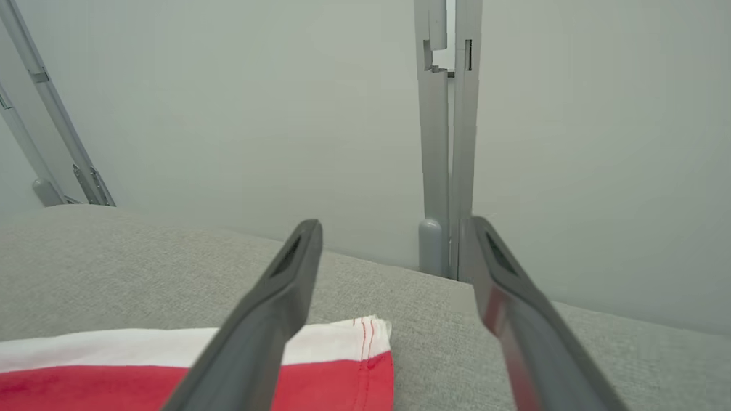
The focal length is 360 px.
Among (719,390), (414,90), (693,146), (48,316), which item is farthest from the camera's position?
(414,90)

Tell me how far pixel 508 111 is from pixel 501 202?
131 millimetres

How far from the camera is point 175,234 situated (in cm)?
38.2

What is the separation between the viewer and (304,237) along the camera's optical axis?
0.100m

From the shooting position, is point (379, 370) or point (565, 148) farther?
point (565, 148)

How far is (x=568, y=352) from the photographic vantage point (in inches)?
2.56

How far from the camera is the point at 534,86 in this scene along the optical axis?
407 mm

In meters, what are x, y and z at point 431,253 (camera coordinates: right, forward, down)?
(0.112, 0.590, 0.080)

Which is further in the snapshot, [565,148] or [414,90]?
[414,90]

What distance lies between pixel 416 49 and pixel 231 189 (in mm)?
509

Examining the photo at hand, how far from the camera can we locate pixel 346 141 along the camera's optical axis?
1.886ft

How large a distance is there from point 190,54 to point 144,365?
0.597 meters

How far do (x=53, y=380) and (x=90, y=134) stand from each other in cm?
98.3

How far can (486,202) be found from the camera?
20.11 inches

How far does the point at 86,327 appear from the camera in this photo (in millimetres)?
262

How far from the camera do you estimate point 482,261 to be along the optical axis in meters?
0.090

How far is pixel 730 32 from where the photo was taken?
0.992 feet

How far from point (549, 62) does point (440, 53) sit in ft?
0.421

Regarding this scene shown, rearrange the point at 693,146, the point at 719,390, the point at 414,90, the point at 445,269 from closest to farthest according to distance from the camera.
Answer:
the point at 719,390 < the point at 693,146 < the point at 414,90 < the point at 445,269

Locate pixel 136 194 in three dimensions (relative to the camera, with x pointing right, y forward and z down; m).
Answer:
(-0.627, 0.998, -0.029)

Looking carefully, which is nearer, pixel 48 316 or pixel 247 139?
pixel 48 316

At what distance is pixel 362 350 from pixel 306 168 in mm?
477

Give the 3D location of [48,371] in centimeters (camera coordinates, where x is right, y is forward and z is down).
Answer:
(-17.7, 20.1, 9.3)
